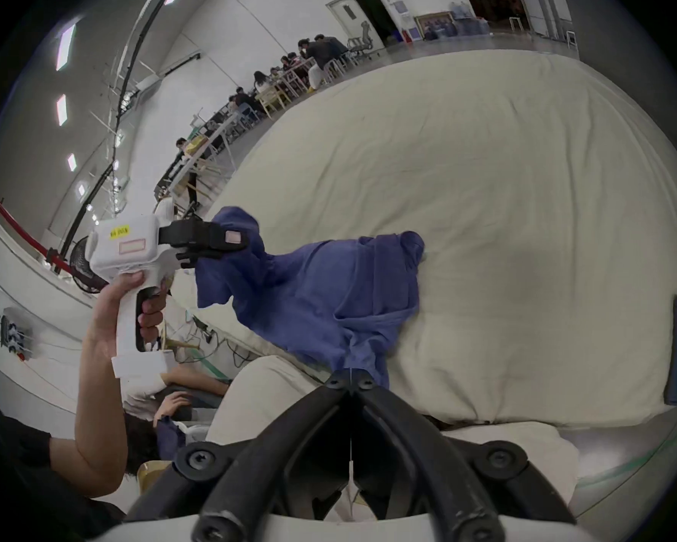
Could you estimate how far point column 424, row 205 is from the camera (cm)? The depth is 30.9 cm.
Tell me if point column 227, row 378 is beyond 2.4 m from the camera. No.
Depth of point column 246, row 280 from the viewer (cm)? 30.5 cm.
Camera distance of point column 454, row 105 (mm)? 391 mm.
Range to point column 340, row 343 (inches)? Around 9.5 in.
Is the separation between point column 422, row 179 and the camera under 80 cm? Yes.
